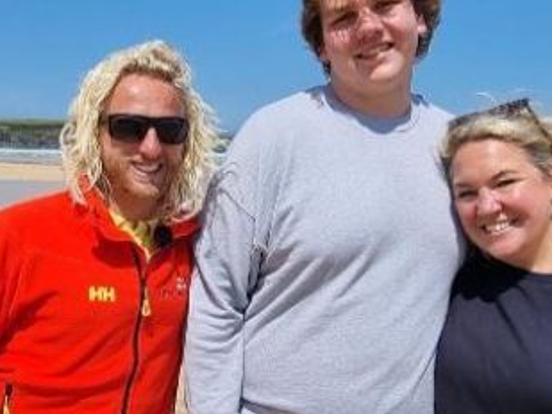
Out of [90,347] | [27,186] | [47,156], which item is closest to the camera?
[90,347]

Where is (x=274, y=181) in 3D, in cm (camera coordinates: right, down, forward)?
(0, -7, 220)

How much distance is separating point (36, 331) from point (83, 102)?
634 mm

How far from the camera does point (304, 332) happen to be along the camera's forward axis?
218 cm

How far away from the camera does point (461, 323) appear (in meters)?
2.23

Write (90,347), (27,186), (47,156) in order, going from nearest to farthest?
(90,347)
(27,186)
(47,156)

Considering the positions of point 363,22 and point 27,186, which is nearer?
point 363,22

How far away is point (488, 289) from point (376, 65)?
682 mm

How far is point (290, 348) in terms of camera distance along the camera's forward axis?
7.18ft

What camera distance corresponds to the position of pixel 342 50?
2.29 m

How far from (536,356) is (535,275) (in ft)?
0.77

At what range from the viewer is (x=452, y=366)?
7.20 feet

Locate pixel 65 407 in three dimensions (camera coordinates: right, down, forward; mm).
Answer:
(-557, 532, 2210)

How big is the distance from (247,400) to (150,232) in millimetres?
539

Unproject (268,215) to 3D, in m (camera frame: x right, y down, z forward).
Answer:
(-0.02, 0.02, 2.20)

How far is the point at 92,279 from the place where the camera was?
2.20m

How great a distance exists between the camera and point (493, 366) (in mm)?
2092

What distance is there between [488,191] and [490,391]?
518mm

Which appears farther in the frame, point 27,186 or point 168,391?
point 27,186

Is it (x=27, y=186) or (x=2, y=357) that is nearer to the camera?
(x=2, y=357)

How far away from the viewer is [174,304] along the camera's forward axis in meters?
2.30

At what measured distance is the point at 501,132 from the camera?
2.19 m

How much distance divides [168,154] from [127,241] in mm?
276
